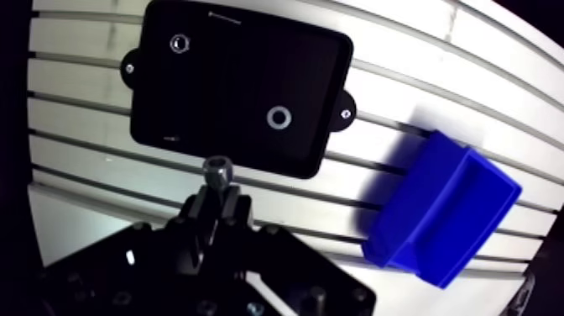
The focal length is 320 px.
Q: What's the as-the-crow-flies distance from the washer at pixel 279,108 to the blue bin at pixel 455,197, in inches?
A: Close to 9.6 in.
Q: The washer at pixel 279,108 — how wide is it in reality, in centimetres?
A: Around 2.4 cm across.
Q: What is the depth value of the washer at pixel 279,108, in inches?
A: About 12.2 in from the camera.
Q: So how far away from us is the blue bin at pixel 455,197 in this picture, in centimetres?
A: About 35.6 cm from the camera.
